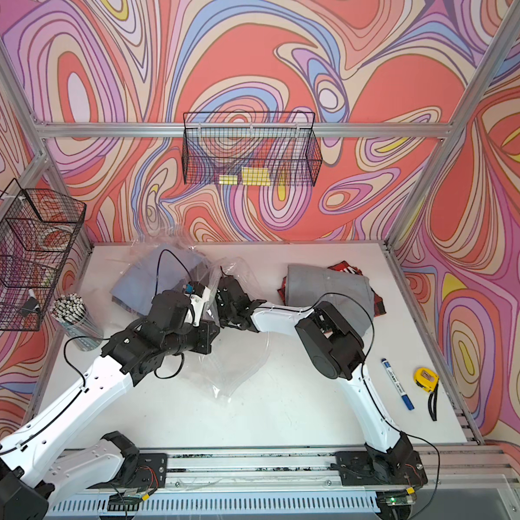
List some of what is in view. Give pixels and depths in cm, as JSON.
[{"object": "yellow tape measure", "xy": [424, 378], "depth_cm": 86.9}, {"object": "yellow sticky note pads", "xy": [250, 177], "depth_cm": 84.7}, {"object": "aluminium frame rail front", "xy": [463, 469], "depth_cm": 76.9}]
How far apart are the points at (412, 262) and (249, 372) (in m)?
0.746
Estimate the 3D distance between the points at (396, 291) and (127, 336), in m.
0.943
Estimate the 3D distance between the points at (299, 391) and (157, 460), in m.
0.398
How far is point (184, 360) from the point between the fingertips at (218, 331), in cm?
12.2
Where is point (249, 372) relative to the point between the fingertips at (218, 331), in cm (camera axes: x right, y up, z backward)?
8.0, -12.0, -7.6
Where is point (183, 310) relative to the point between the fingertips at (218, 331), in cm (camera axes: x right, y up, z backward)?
-6.0, 6.9, 17.9
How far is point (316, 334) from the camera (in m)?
0.606
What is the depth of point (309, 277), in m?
1.046
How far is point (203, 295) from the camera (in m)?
0.686
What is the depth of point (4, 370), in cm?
80.8
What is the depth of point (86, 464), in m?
0.555
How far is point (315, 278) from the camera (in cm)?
104.5
